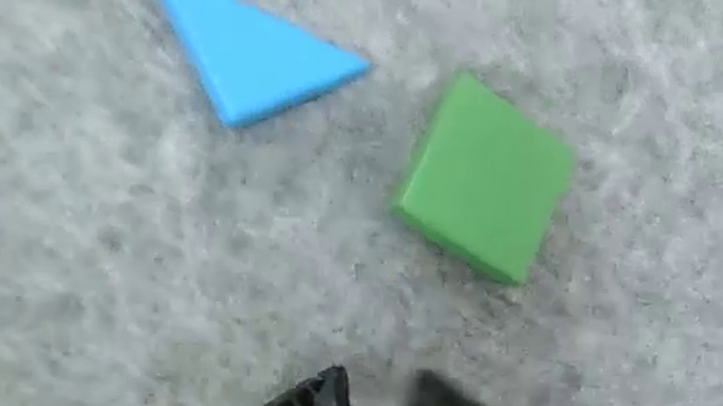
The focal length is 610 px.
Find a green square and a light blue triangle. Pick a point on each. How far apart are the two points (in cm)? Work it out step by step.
Green square: pixel (483, 177), depth ≈ 14.0 cm
Light blue triangle: pixel (254, 54), depth ≈ 12.5 cm
Difference in the image plane ≈ 5.4 cm
Depth difference = 14.0 − 12.5 = 1.5 cm
Straight-line distance = √(difference in the image plane² + depth difference²) = √(5.4² + 1.5²) = 5.6 cm
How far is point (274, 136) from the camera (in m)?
0.134
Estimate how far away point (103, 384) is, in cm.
12.2
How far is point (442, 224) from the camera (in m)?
0.137
